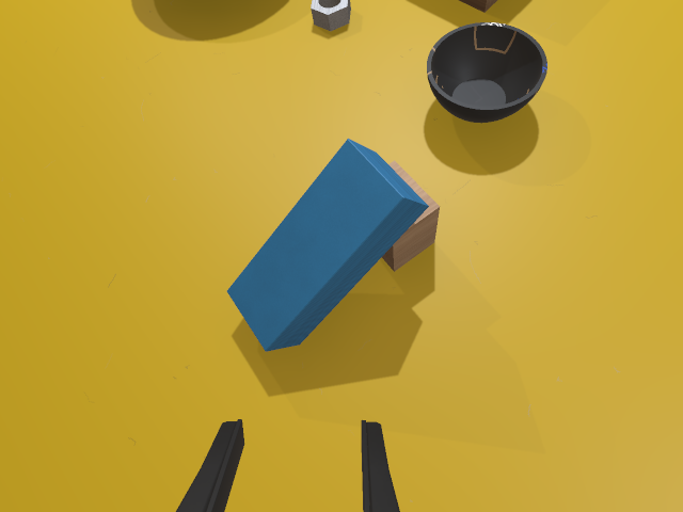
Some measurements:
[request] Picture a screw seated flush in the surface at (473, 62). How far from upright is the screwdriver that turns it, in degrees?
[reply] 53
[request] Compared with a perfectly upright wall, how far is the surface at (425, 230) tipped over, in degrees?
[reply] 0
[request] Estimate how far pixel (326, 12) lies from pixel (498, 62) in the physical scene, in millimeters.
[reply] 153
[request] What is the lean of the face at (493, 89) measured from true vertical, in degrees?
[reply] 89
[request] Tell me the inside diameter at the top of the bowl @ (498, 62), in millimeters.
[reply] 75
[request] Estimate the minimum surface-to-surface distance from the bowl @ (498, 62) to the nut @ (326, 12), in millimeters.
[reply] 104
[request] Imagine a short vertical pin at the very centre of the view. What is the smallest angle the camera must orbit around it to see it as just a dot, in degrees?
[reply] 25
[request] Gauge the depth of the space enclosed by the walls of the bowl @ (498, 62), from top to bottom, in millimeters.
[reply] 34
